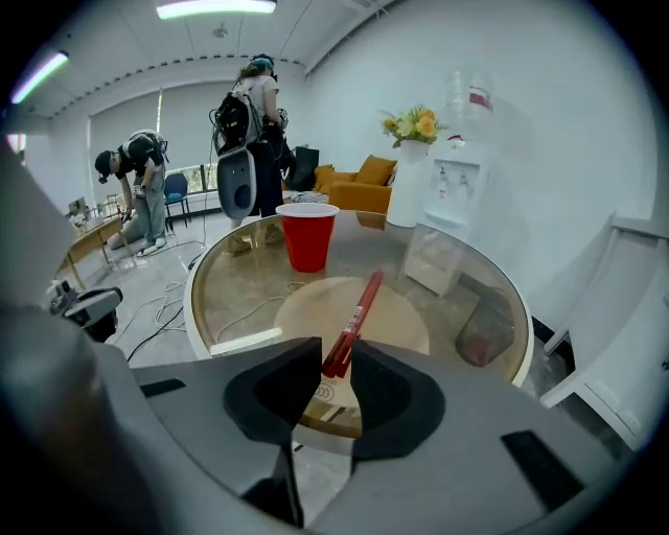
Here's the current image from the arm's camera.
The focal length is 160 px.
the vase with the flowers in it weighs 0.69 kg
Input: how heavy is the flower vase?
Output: 0.69 kg
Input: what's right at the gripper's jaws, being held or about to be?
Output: the end of a red pen
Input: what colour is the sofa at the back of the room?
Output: orange
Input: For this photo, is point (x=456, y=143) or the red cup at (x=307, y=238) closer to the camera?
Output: the red cup at (x=307, y=238)
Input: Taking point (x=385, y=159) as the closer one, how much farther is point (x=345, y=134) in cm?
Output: 46.4cm
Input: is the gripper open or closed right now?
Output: partly open, with a small gap
